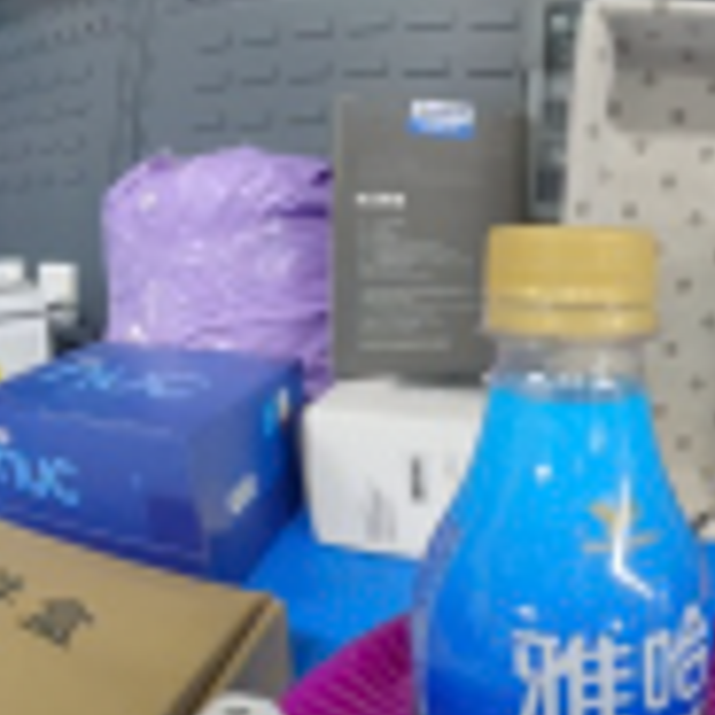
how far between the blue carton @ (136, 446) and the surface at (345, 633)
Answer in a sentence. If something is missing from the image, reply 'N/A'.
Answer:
The estimated distance from the surface at (345, 633) to the blue carton @ (136, 446) is 149 mm.
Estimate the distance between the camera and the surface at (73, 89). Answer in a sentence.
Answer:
The range from the camera to the surface at (73, 89) is 882 mm.
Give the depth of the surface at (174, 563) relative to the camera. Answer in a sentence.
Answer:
The z-distance from the camera to the surface at (174, 563) is 364 mm.
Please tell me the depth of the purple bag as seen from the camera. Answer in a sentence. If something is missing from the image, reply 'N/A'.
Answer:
Along the camera's viewing axis, the purple bag is 515 mm out.
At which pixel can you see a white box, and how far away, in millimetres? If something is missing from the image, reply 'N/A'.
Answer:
(392, 454), 410 mm
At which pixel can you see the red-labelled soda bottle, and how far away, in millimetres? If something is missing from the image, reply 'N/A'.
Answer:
N/A
